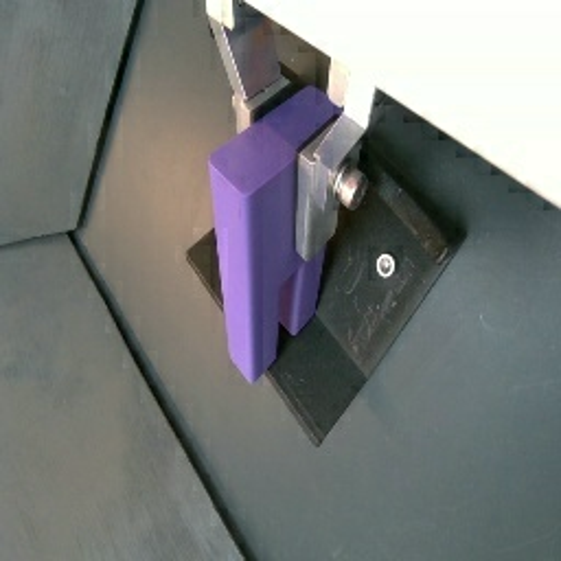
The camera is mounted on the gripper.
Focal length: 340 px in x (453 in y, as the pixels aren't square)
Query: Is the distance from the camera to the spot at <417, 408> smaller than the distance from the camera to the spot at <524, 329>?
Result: No
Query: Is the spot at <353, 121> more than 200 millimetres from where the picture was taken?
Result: No
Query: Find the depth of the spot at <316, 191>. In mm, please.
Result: 122 millimetres
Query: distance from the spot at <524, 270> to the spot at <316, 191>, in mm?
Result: 108 millimetres
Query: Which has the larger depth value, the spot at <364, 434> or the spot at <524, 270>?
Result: The spot at <364, 434>
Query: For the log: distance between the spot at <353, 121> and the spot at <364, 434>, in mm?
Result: 145 millimetres
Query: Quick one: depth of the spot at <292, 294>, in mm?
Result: 181 millimetres
